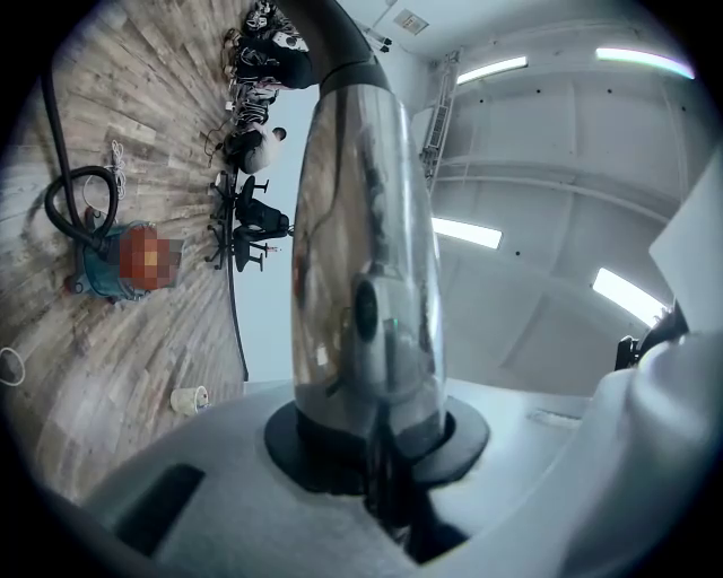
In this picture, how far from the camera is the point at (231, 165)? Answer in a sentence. The camera's distance to the point at (231, 165) comes out to 6.0 feet.
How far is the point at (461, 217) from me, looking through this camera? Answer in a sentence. From where the picture was taken, the point at (461, 217) is about 8.5 feet away.
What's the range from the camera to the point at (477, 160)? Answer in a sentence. The estimated depth of the point at (477, 160) from the camera is 6.4 feet.
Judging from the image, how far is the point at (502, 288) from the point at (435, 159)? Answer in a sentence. Between the point at (502, 288) and the point at (435, 159), the distance is 7.7 feet.
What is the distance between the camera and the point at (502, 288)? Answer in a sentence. The point at (502, 288) lies at roughly 6.8 feet from the camera.
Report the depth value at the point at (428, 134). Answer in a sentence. The z-distance from the camera to the point at (428, 134) is 7.7 feet.
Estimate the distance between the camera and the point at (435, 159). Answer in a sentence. Looking through the camera, the point at (435, 159) is about 7.9 feet away.
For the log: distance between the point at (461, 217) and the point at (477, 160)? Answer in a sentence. The distance separating the point at (461, 217) and the point at (477, 160) is roughly 3.1 feet.
